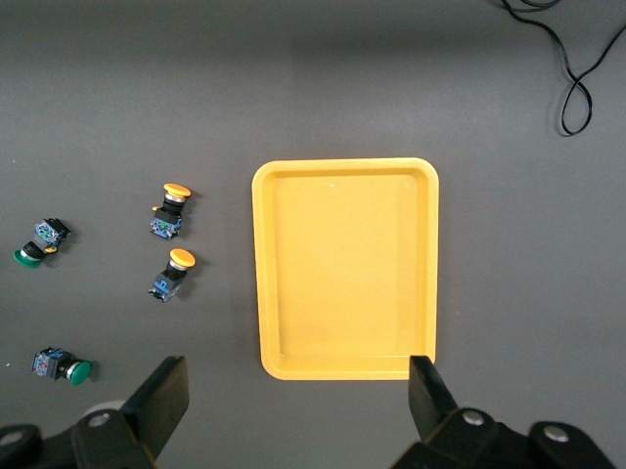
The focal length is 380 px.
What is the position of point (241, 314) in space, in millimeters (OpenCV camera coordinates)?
(-120, 125, 607)

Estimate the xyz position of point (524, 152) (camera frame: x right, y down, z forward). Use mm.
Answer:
(304, -121, 547)

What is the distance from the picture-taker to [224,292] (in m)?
0.604

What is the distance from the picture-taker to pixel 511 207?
55.9 centimetres

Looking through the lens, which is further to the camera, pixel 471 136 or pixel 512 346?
pixel 512 346

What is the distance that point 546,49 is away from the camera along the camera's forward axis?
20.68 inches

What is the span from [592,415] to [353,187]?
0.529 metres

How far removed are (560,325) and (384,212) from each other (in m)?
0.327

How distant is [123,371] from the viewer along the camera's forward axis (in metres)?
0.634

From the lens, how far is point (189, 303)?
61.0 cm

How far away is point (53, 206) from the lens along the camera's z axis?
0.598 m

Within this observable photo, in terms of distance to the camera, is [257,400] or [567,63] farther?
[257,400]

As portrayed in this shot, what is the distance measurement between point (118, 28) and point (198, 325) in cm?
46.7

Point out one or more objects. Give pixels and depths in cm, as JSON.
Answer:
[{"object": "yellow tray", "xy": [341, 269], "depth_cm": 58.3}, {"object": "yellow buttons", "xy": [172, 210], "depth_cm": 56.3}]

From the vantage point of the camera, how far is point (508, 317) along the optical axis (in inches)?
22.97

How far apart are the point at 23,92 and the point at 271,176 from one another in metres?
0.404

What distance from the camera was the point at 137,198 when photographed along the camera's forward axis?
59.0cm

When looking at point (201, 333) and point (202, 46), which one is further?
point (201, 333)
